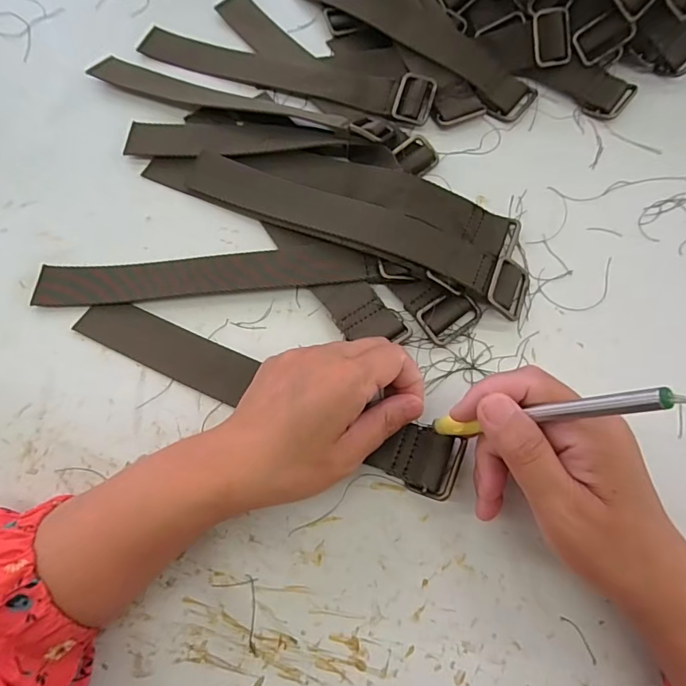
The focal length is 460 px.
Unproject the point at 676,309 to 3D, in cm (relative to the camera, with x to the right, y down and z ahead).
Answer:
(23.3, -2.4, 32.2)

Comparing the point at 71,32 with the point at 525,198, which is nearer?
the point at 525,198

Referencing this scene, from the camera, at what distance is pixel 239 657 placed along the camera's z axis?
0.250 meters

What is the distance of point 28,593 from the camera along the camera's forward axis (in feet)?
0.665

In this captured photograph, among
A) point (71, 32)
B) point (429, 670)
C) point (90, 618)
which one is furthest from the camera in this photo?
point (71, 32)

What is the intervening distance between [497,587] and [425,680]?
0.204 feet

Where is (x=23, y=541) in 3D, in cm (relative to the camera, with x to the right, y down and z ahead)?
(-14.7, 9.2, 21.2)

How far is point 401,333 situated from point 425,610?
0.546 feet

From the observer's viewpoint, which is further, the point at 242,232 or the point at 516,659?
the point at 242,232

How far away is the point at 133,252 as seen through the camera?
1.152ft

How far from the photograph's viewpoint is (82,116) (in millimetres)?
394

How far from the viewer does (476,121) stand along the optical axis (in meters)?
0.382

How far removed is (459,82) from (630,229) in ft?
0.594

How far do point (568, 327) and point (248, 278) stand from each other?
23.1 cm

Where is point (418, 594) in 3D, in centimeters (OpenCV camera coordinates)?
(4.3, 14.3, 26.2)

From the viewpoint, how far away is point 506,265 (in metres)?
0.326

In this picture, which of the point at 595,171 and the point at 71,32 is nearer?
the point at 595,171

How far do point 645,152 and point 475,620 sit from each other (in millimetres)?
370

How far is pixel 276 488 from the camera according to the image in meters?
0.236

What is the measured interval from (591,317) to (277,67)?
0.337 m

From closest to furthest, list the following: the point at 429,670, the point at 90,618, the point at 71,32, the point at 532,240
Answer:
the point at 90,618
the point at 429,670
the point at 532,240
the point at 71,32

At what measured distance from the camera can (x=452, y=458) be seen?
0.277m

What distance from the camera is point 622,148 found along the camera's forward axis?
37.2cm
